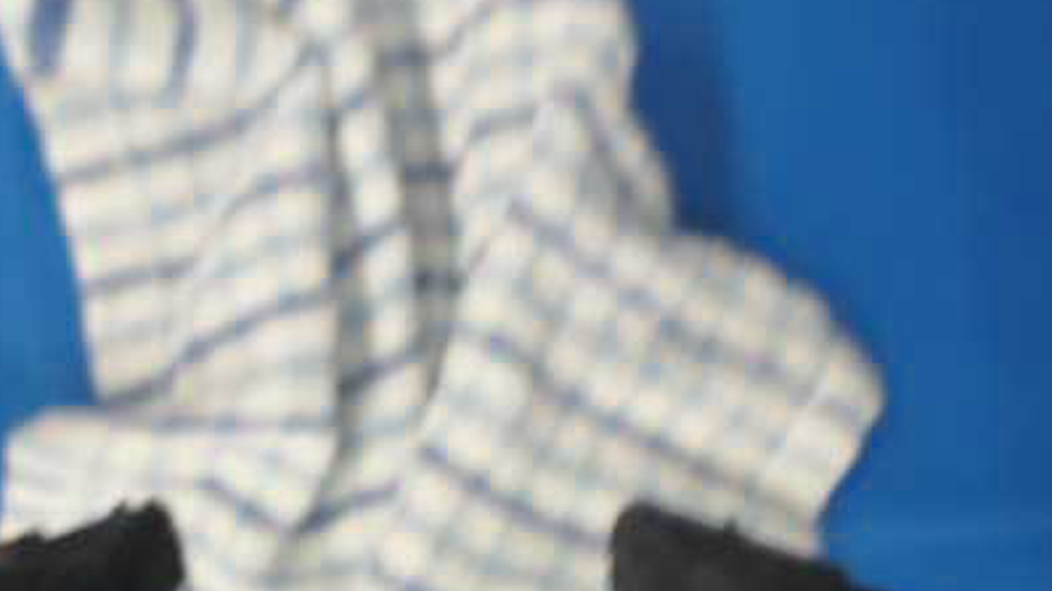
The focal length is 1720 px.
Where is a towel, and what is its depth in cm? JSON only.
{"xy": [409, 327], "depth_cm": 36.8}
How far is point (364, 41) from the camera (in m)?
0.381
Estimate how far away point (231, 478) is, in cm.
36.2
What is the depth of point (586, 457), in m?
0.366
